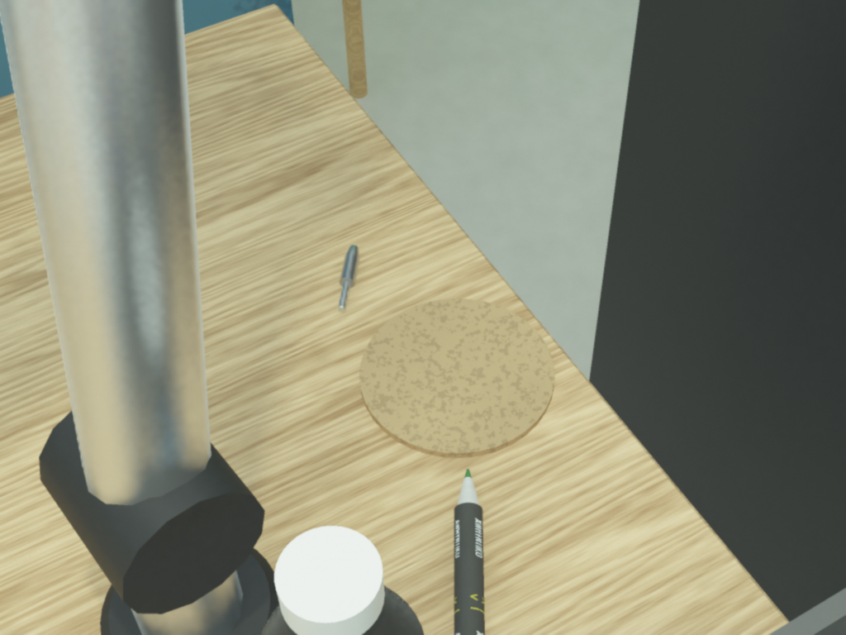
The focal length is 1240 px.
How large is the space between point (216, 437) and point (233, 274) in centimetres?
10.3

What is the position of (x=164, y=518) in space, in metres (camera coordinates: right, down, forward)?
(-0.080, 0.062, 0.388)

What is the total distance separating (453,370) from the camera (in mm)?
597

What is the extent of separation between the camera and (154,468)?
382mm

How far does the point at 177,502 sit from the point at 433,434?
0.199 metres

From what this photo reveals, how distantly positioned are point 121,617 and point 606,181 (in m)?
1.390

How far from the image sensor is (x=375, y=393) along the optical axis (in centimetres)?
58.9

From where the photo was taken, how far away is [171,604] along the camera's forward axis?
0.419 meters

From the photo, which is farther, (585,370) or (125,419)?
(585,370)

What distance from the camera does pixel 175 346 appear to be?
35.2cm

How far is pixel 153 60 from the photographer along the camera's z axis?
0.286 meters

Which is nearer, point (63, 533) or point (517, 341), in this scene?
point (63, 533)

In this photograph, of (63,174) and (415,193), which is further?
(415,193)

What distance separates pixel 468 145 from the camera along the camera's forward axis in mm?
1839

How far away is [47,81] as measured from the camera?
28.3 centimetres

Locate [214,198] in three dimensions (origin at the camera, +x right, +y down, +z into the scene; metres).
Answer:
(-0.114, -0.065, 0.683)

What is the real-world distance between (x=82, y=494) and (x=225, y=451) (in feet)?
0.558
